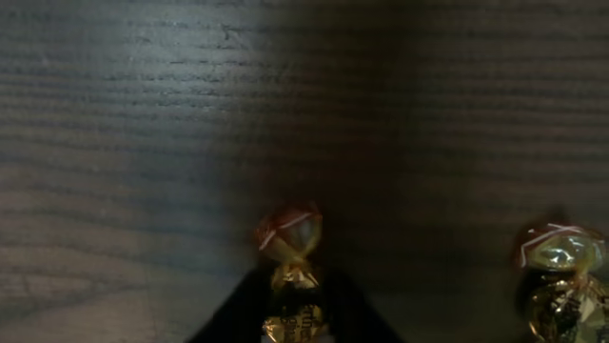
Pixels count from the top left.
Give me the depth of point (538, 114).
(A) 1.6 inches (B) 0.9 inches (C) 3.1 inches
(C) 3.1 inches

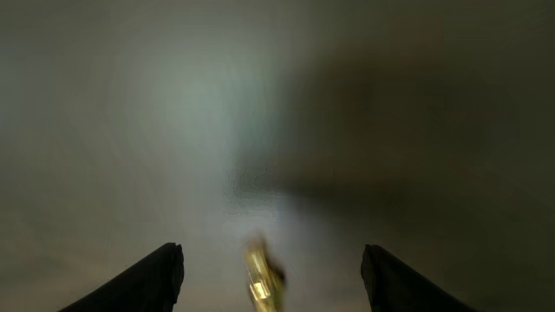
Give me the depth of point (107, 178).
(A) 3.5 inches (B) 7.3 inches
(B) 7.3 inches

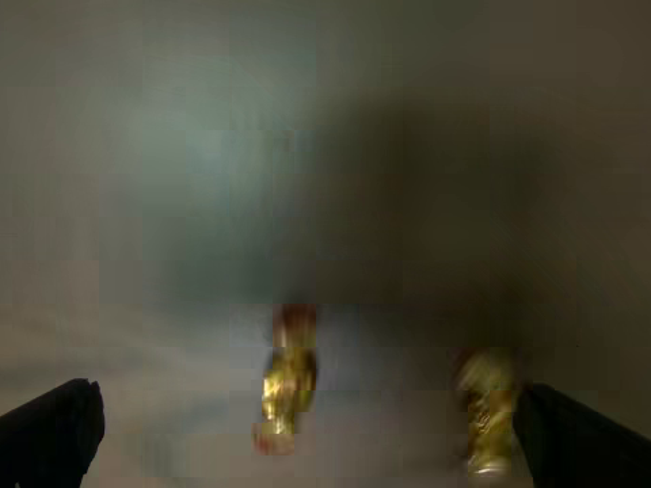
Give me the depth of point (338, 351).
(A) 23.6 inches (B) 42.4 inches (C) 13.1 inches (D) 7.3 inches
(D) 7.3 inches

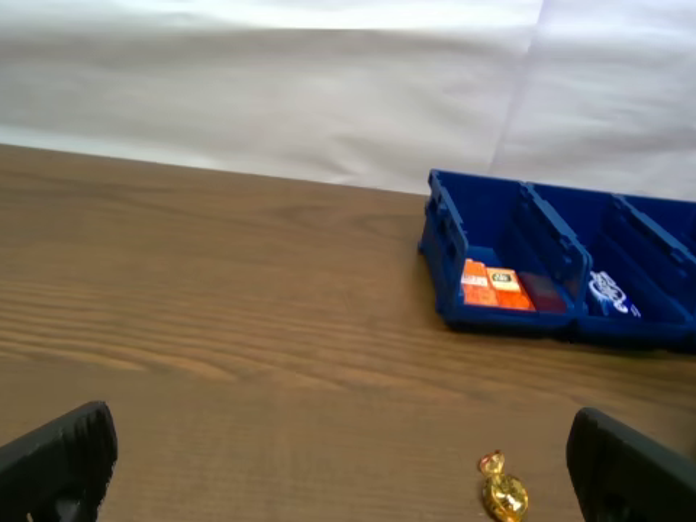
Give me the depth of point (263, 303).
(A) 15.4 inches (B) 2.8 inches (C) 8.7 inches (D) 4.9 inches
(A) 15.4 inches

